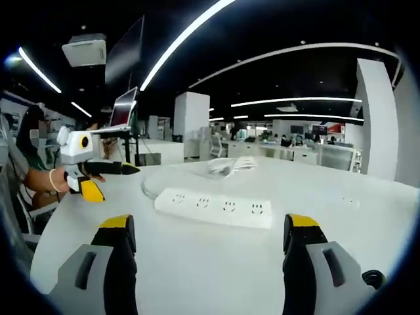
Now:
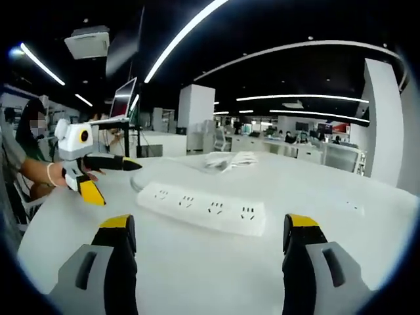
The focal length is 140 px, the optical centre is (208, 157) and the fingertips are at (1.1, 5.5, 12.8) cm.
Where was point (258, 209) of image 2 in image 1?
[265, 206]
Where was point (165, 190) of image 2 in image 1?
[180, 195]
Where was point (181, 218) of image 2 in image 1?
[190, 220]
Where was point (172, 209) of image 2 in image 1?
[186, 212]
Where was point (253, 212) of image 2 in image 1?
[262, 208]
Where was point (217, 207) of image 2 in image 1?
[224, 209]
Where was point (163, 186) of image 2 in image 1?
[177, 191]
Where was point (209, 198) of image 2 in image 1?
[217, 201]
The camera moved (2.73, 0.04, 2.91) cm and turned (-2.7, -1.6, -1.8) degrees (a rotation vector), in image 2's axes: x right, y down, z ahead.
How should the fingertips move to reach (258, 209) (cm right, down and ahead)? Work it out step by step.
In image 1: (265, 206)
Lens distortion: small
With the camera's turn undone = (265, 206) rotated by (2.7, 1.6, 1.8) degrees = (267, 201)
Shift in x = 267 − 258 = 9 px, too small to triangulate
Depth by eye ≈ 17.6 cm
Right of the camera ≈ 6.9 cm
Down from the camera ≈ 7.2 cm
Offset = (right, down, depth) − fingertips = (6.9, 7.2, 17.6) − (1.1, 5.5, 12.8) = (5.8, 1.7, 4.8) cm
Is that point where the fingertips would close? no
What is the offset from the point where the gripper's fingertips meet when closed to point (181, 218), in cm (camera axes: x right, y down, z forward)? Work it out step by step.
In image 1: (190, 220)
Lens distortion: too large to triangulate
Depth by eye ≈ 18.9 cm
Right of the camera ≈ -4.0 cm
Down from the camera ≈ 9.0 cm
Offset = (right, down, depth) − fingertips = (-4.0, 9.0, 18.9) − (1.1, 5.5, 12.8) = (-5.1, 3.5, 6.1) cm
Is that point where the fingertips would close? no
